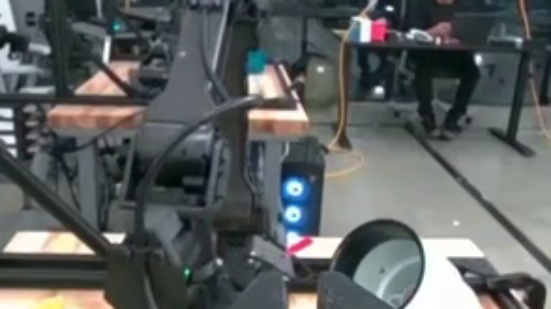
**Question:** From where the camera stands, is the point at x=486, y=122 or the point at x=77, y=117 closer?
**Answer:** the point at x=77, y=117

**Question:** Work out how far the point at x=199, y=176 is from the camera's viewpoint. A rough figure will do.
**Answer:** 49 centimeters

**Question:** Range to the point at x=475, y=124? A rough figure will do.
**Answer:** 474 centimeters

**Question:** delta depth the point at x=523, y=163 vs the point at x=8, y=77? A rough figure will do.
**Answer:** 195 centimeters

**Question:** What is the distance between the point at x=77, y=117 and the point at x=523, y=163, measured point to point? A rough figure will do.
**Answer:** 307 centimeters

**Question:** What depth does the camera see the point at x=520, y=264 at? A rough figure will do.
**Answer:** 257 centimeters

